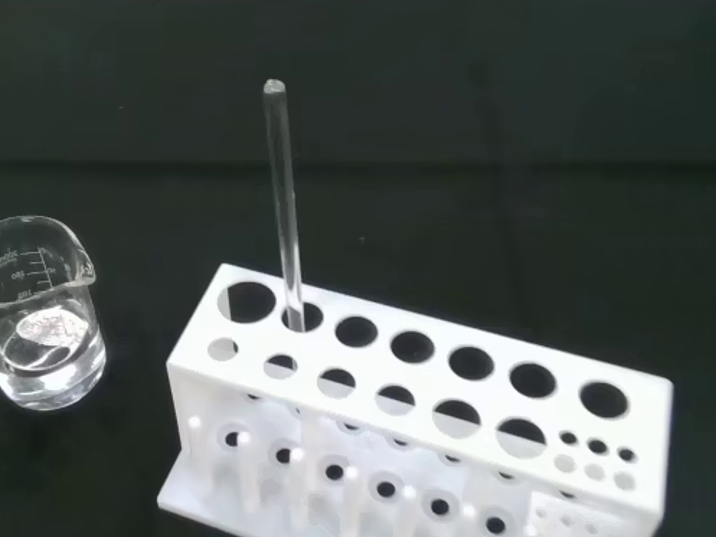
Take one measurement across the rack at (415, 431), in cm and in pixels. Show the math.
Physical size ≈ 22.7 cm
Opposite edges: (171, 386), (661, 515)
Size in the image = √((661 - 171)² + (515 - 386)²) = 507 px
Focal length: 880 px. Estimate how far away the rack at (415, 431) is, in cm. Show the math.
Depth = focal length · physical size / size in the image = 880 · 22.7 / 507 = 39.4 cm
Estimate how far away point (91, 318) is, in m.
0.508
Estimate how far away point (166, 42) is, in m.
0.794
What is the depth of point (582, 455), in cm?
38.5
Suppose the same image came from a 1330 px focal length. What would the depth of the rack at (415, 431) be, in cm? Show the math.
Depth = focal length · physical size / size in the image = 1330 · 22.7 / 507 = 59.5 cm
